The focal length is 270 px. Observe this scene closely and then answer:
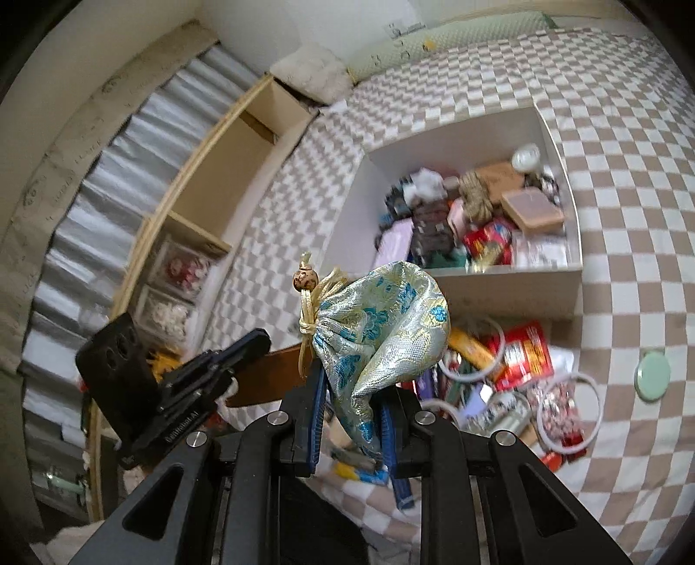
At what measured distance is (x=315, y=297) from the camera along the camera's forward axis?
0.116 metres

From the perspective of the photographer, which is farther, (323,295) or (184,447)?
(323,295)

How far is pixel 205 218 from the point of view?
916mm

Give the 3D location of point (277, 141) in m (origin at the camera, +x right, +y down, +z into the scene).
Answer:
(-0.349, -0.758, 1.094)

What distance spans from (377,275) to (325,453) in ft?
1.093

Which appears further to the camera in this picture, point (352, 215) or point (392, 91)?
point (392, 91)

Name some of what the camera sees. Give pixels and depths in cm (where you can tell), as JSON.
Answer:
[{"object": "round mint green lid", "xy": [652, 374]}, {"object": "box", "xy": [356, 208], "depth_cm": 41.0}, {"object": "bedcover", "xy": [630, 217]}, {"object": "strap", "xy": [272, 376], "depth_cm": 20.8}]

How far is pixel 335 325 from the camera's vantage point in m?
0.104

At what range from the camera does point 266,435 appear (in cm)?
6.8

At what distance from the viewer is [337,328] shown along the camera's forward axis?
0.340 feet

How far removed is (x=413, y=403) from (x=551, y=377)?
22.5cm

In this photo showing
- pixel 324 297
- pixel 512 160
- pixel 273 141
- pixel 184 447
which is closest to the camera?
pixel 184 447

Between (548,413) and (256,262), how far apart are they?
0.703 meters

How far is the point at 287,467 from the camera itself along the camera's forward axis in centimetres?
6.4

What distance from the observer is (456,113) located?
469 mm

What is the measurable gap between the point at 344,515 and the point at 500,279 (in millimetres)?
358

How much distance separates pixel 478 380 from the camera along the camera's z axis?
256 millimetres

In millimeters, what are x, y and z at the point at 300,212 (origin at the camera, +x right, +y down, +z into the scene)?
(-132, -231, 680)
